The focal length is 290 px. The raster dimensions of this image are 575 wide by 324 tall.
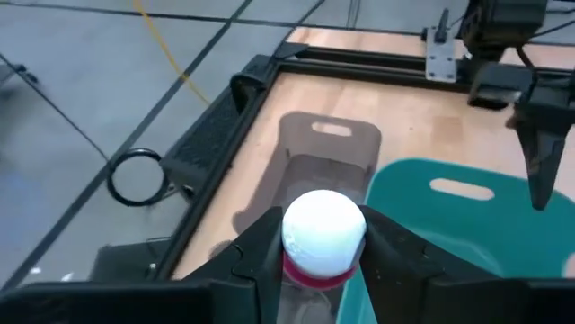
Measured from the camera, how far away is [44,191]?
1.548 metres

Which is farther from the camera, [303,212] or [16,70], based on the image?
[16,70]

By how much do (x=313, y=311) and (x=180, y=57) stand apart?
2.335 m

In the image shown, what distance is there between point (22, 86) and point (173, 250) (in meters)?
2.703

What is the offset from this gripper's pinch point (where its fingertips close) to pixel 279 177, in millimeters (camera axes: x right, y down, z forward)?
(-25, 0, 321)

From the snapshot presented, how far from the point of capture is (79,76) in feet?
7.239

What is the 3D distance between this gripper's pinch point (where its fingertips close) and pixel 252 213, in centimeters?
25.5

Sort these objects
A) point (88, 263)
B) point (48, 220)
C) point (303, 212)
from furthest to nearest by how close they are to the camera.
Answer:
point (48, 220) → point (88, 263) → point (303, 212)

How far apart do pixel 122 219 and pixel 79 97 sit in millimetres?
1194

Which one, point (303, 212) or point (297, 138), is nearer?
point (303, 212)

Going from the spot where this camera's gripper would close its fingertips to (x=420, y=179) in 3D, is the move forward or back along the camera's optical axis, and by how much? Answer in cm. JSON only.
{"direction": "forward", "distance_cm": 19.8}

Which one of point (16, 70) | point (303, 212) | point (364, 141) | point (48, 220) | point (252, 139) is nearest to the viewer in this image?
point (303, 212)

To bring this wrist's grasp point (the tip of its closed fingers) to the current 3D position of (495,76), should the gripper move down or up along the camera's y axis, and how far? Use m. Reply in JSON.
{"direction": "up", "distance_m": 0.087}

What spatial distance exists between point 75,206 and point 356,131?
5.287 feet

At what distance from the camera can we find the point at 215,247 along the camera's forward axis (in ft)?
1.223

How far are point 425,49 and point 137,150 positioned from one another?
123.1cm

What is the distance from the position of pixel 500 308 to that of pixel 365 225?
5.1cm

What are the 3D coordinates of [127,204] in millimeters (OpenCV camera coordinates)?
(-768, 187, 1363)

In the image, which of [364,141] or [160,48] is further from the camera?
[160,48]

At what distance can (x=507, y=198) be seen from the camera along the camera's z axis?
285mm

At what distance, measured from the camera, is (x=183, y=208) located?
4.581 ft

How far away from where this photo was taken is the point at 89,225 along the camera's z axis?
4.562ft

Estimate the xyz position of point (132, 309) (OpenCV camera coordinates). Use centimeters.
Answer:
(-2.0, 1.8, 3.6)

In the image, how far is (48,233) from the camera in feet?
4.544

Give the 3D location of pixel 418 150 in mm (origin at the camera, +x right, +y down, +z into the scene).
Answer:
(198, -22, 448)

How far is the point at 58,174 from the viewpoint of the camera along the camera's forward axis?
1616 mm

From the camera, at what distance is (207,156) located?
831mm
